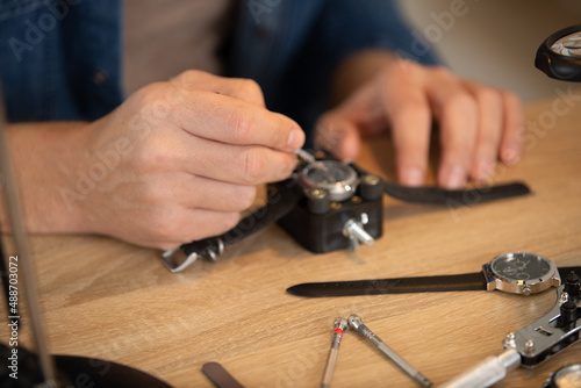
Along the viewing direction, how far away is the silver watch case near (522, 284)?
Around 23 inches.
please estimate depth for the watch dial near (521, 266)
Around 24 inches.
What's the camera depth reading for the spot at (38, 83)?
Around 33 inches.
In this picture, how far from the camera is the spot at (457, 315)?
Around 23 inches.
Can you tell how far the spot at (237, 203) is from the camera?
Around 25 inches.
